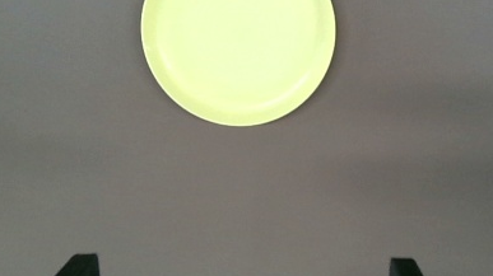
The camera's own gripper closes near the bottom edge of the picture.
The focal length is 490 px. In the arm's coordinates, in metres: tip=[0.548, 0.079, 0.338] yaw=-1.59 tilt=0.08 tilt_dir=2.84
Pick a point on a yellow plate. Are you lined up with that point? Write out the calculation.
Yellow plate: at (238, 29)
Where the gripper would land: (275, 85)
Gap right in the picture ≈ -0.036 m
Gap up in the picture ≈ 0.055 m
Picture right, in the arm's axes = (cos(yaw), sin(yaw)) = (cos(-1.59), sin(-1.59)) = (-0.019, -1.000)
Picture up, in the arm's axes = (-sin(yaw), cos(yaw)) = (1.000, -0.019)
Move = gap right * picture right + gap up * picture up = -0.036 * (-0.019, -1.000) + 0.055 * (1.000, -0.019) = (0.056, 0.035) m
Target = tip + move = (0.548, 0.079) + (0.056, 0.035) = (0.604, 0.114) m
Distance to move = sqrt(0.056^2 + 0.035^2) = 0.066 m
Lined up (within 0.02 m)? 0.066 >= 0.02, so no
